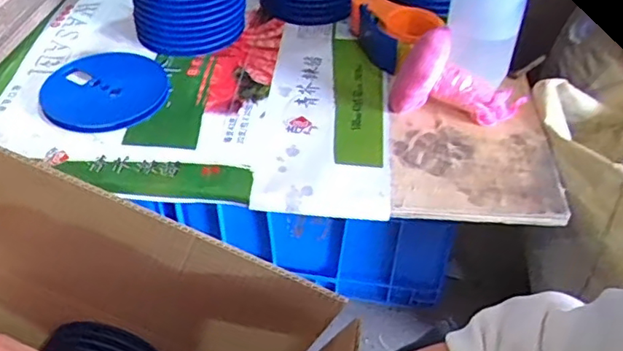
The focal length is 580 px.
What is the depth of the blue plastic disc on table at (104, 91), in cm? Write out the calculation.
Edge pixels: (39, 104), (169, 79)
Real size ~ 18.8 cm
Size in the image = sqrt((169 - 39)**2 + (104 - 79)**2) = 132 px
Distance from the camera = focal length * real size / size in the image = 580 * 18.8 / 132 = 82.6 cm
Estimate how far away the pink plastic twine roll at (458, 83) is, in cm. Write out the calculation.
Edge pixels: (421, 37), (511, 118)
Real size ~ 15.8 cm
Size in the image = sqrt((511 - 421)**2 + (118 - 37)**2) = 121 px
Distance from the camera = focal length * real size / size in the image = 580 * 15.8 / 121 = 75.7 cm
